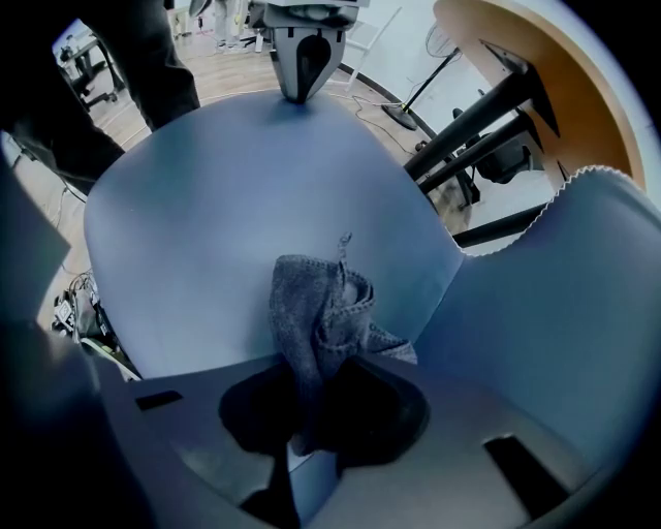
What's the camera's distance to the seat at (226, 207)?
about 4.0 in
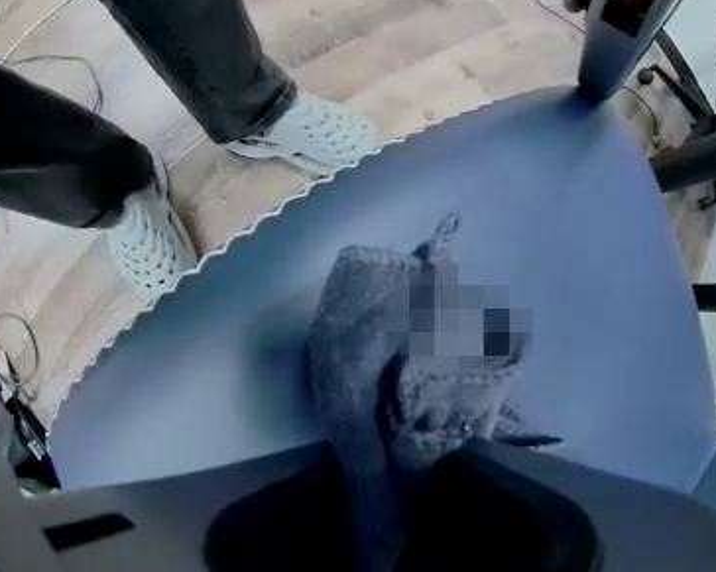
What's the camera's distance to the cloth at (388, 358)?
about 3.7 in
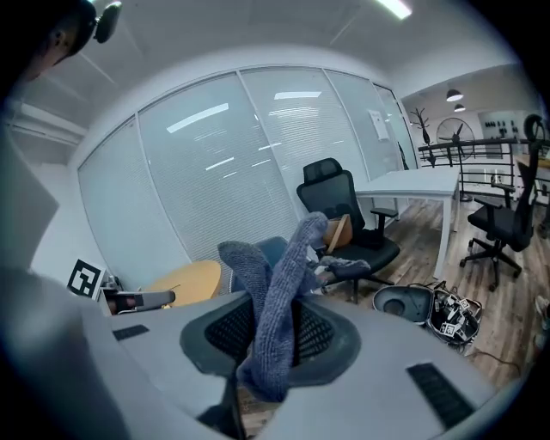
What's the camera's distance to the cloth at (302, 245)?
about 3.8 in
